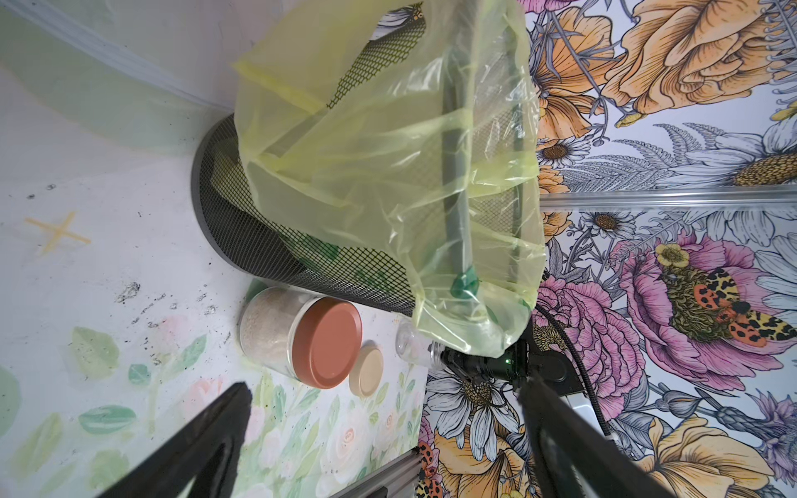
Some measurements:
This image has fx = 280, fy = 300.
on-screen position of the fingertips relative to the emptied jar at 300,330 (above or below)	below
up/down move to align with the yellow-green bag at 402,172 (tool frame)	60 millimeters up
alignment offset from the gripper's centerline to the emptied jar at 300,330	84 millimeters left, 101 millimeters down
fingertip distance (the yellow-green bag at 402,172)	80 millimeters
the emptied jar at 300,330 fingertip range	190 millimeters
